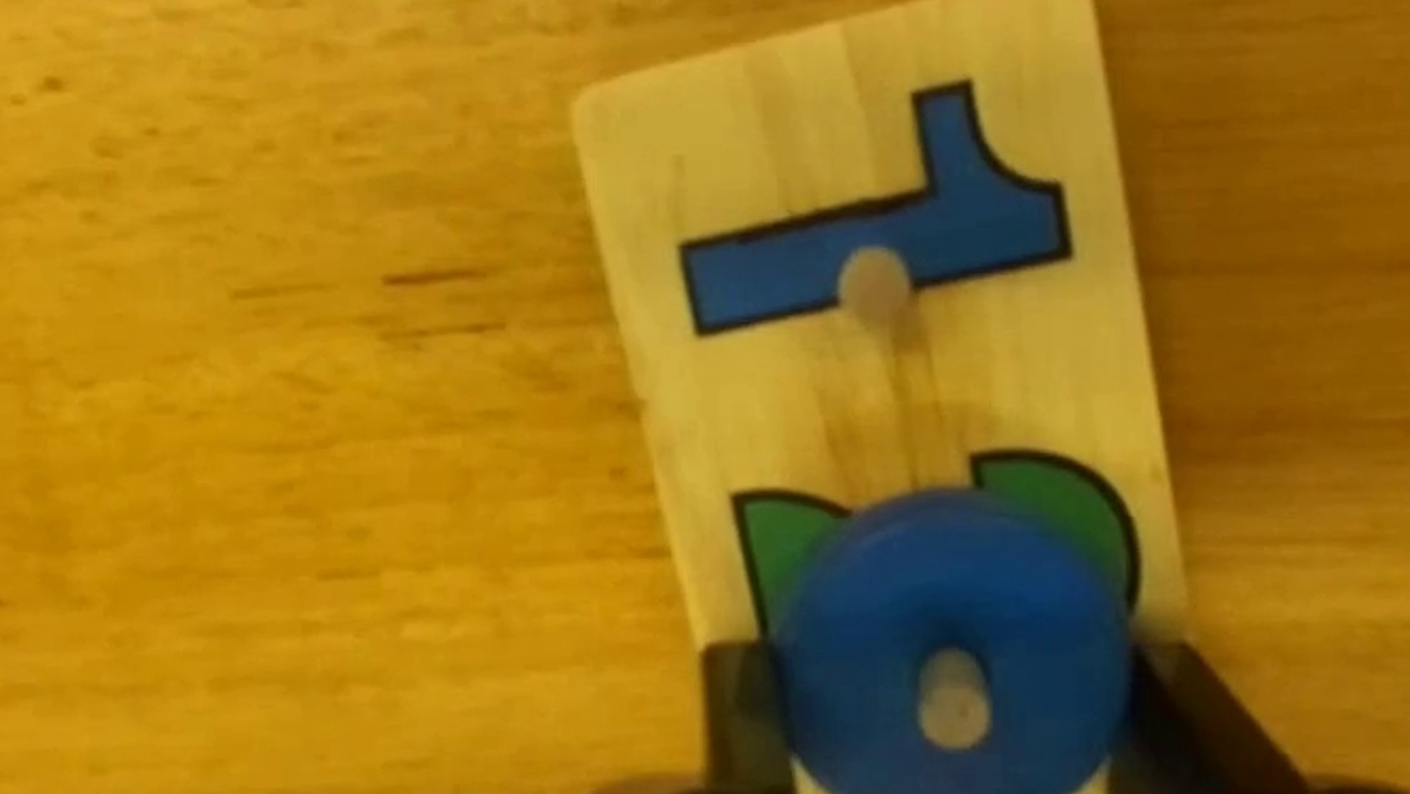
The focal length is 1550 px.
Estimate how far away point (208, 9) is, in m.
0.172
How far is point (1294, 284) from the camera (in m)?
0.166
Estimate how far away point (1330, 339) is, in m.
0.167
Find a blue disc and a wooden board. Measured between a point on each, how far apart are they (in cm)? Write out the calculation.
Blue disc: at (936, 574), depth ≈ 15.5 cm
Wooden board: at (797, 136), depth ≈ 16.3 cm
Offset in the image plane ≈ 4.8 cm
Depth offset = 16.3 − 15.5 = 0.8 cm
Total distance = √(offset in the image plane² + depth offset²) = √(4.8² + 0.8²) = 4.9 cm
